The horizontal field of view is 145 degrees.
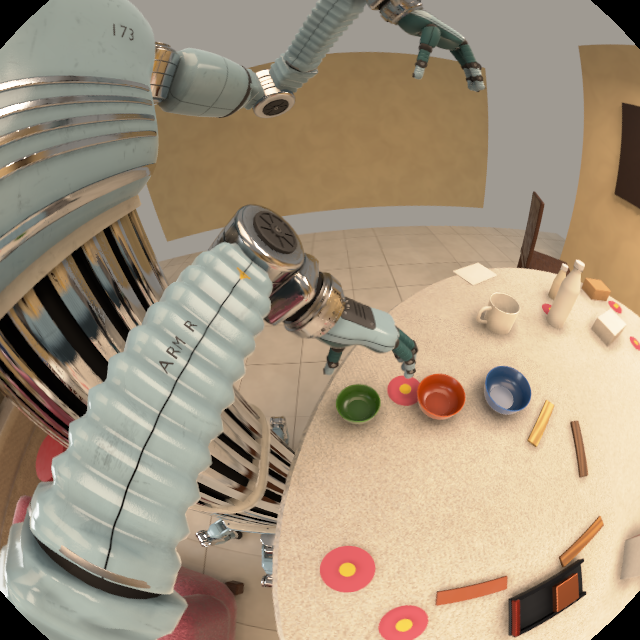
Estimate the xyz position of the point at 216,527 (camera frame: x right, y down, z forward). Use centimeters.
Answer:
(-38.6, 77.4, 66.1)

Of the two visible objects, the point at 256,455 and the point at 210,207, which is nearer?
the point at 256,455

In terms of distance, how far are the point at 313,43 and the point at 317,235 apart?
2994 millimetres

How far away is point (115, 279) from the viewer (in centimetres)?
17.4

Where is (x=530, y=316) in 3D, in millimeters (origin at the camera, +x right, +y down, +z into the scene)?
(626, -10, 568)

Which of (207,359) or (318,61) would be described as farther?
(318,61)

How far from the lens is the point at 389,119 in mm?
2910

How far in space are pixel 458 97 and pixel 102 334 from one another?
191.37 inches

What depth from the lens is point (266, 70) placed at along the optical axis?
0.323 metres

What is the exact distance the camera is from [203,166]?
3417 mm

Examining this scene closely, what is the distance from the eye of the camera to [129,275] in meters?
0.203

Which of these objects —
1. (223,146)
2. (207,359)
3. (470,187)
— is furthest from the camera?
(470,187)

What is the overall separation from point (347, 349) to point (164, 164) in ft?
14.769

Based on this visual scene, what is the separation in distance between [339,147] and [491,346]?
3888mm

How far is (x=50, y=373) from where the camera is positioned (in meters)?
0.124

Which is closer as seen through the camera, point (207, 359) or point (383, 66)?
point (207, 359)

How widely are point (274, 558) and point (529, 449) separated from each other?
48.9cm

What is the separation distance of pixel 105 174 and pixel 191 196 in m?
4.722

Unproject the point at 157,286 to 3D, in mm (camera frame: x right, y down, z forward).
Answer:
(-182, -38, 241)

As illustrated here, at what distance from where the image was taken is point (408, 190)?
12.054 feet

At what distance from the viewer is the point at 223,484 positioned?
30.1cm

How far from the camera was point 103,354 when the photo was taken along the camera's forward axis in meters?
0.154

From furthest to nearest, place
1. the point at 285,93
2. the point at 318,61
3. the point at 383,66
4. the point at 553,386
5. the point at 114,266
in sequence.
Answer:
the point at 383,66, the point at 553,386, the point at 285,93, the point at 318,61, the point at 114,266
